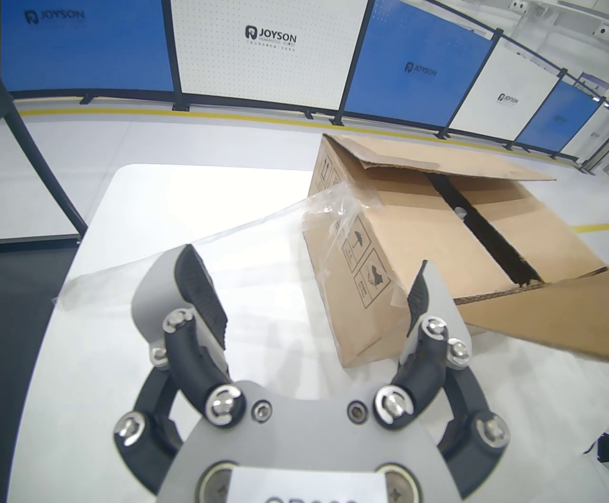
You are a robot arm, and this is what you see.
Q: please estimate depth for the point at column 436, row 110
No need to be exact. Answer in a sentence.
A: The point at column 436, row 110 sits about 2.44 m away.
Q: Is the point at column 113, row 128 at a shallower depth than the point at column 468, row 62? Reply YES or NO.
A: YES.
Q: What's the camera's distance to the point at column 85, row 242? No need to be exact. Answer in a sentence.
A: The depth is 0.30 m.
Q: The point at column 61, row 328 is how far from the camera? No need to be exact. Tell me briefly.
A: Looks like 0.23 m.
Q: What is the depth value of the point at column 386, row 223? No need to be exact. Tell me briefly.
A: Close to 0.20 m.
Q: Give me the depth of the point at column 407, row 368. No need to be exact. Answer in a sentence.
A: It's roughly 0.07 m from the lens.
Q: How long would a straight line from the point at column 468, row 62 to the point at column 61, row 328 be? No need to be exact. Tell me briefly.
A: Close to 3.23 m.
